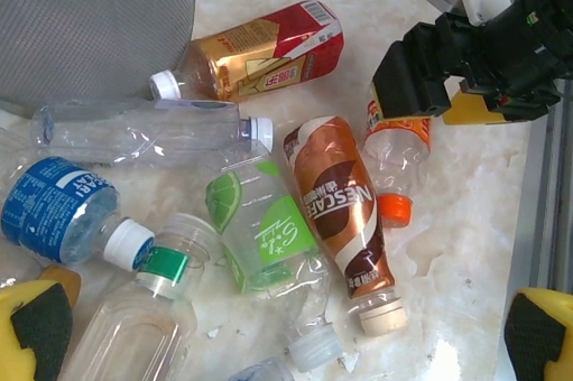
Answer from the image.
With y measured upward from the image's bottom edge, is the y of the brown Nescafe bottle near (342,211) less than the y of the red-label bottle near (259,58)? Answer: yes
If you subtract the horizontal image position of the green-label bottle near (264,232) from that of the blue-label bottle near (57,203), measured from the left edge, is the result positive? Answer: no
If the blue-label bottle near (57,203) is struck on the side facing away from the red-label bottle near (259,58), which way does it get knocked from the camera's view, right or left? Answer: right
